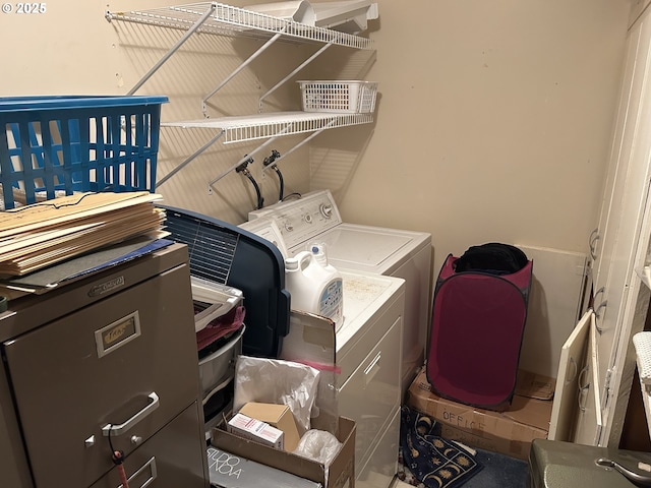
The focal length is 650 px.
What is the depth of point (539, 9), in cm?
268.2
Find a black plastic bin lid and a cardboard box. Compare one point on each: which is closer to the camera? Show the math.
Black plastic bin lid: at (239, 272), depth ≈ 198.6 cm
Cardboard box: at (485, 421), depth ≈ 273.6 cm
Comparison: 198.6 < 273.6
Closer to the camera: black plastic bin lid
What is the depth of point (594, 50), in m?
2.626
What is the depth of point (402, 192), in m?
3.169
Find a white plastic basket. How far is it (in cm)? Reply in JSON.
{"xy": [339, 96], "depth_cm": 282.2}
